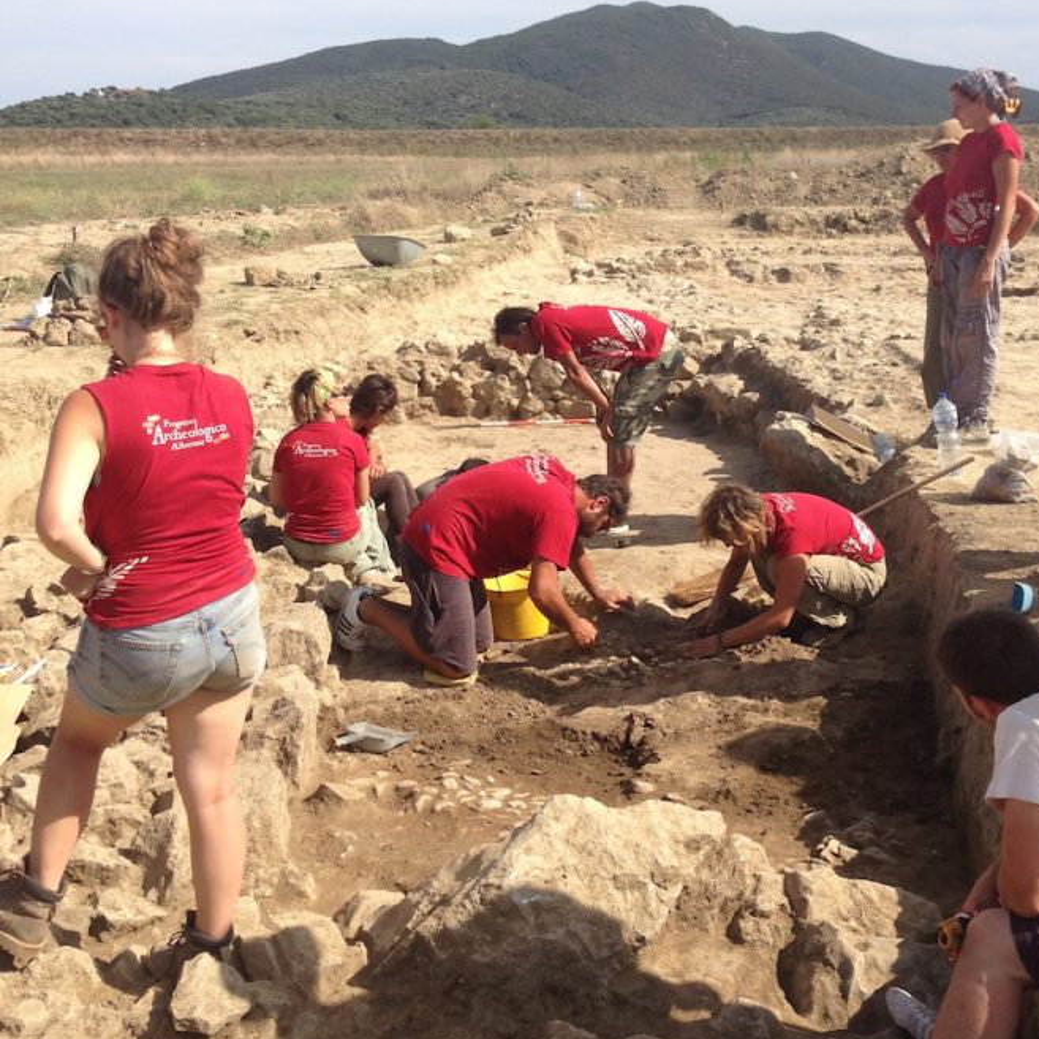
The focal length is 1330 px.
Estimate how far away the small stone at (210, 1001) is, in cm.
320.1
